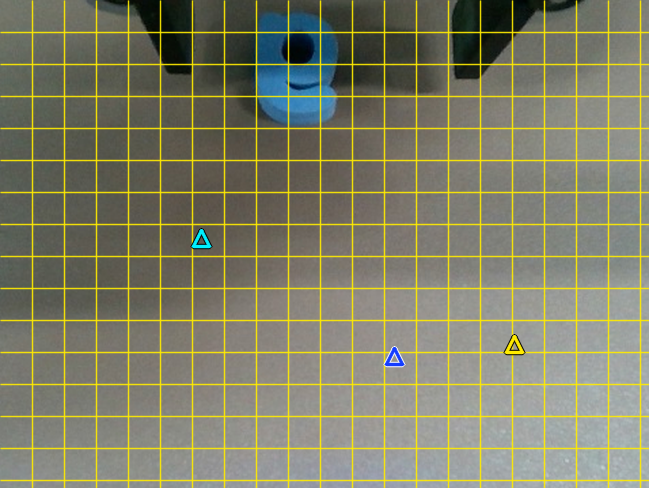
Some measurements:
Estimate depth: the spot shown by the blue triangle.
13.9 cm, roughly.

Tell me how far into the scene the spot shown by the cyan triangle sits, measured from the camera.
It's 14.3 cm away.

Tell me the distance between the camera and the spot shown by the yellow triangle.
The camera is 14.2 cm from the spot shown by the yellow triangle.

